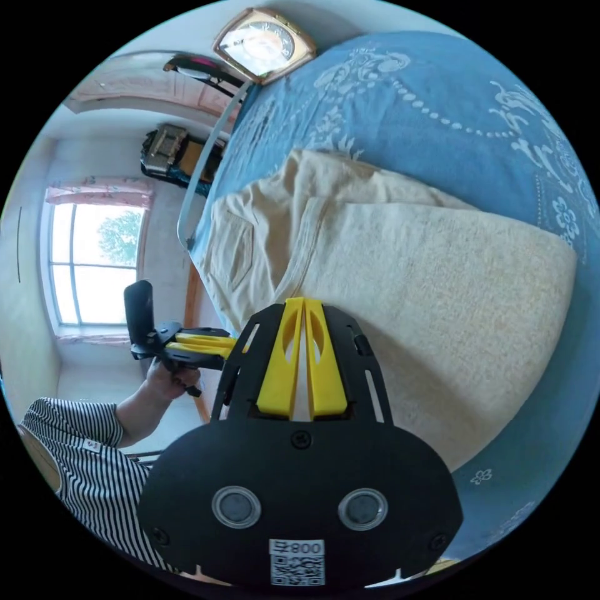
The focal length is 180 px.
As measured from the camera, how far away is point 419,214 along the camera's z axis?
0.153m

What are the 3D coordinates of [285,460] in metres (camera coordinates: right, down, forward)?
(-0.005, 0.046, 0.039)

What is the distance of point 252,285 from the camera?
38.2 centimetres

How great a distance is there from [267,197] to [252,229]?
0.090 metres

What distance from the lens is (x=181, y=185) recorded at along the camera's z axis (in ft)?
6.979

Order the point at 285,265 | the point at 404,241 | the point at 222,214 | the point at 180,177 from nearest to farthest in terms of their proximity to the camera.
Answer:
the point at 404,241 < the point at 285,265 < the point at 222,214 < the point at 180,177

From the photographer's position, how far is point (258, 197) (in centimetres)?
35.4

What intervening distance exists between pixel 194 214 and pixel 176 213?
360 millimetres

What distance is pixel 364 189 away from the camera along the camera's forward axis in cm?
20.7

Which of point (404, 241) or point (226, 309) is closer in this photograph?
point (404, 241)

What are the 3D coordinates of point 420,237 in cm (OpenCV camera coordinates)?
(12.5, -7.0, 15.4)

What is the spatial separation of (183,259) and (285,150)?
382.2cm

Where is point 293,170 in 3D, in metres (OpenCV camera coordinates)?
(-0.019, -0.260, 0.285)

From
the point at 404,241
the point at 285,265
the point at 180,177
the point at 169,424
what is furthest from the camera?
the point at 169,424

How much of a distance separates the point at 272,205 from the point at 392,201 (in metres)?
0.242

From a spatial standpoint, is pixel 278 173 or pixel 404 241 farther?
pixel 278 173

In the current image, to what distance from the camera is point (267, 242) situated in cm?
33.7

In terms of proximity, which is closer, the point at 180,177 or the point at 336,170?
the point at 336,170

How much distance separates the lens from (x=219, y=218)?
19.80 inches

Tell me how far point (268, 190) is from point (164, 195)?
11.902 feet

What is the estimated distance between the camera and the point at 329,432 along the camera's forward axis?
1.85 inches

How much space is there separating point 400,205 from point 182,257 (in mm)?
4101

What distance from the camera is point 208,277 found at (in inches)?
21.31
